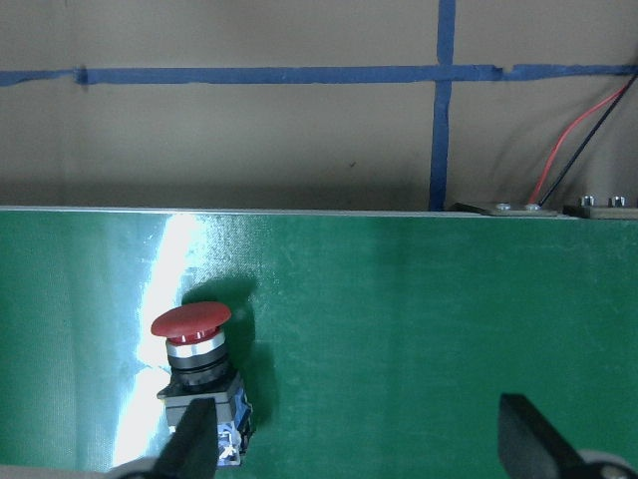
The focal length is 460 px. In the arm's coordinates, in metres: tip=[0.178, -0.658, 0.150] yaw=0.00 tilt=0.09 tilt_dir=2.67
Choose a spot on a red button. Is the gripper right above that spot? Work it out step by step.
Red button: at (191, 323)
Going straight down, the gripper lands at: (356, 336)
Gap right in the image ≈ -0.081 m
Gap up in the image ≈ 0.013 m
Image right, in the arm's axes = (cos(yaw), sin(yaw)) = (cos(0.00), sin(0.00)) = (1.000, 0.000)
Image up, in the arm's axes = (-sin(yaw), cos(yaw)) = (0.000, 1.000)
Move = gap right × image right + gap up × image up = -0.081 × (1.000, 0.000) + 0.013 × (0.000, 1.000) = (-0.081, 0.013) m
Target = tip + move = (0.178, -0.658) + (-0.081, 0.013) = (0.097, -0.645) m
Length of the move = √((-0.081)² + 0.013²) = 0.082 m
Lined up (within 0.02 m)? 0.082 ≥ 0.02, so no
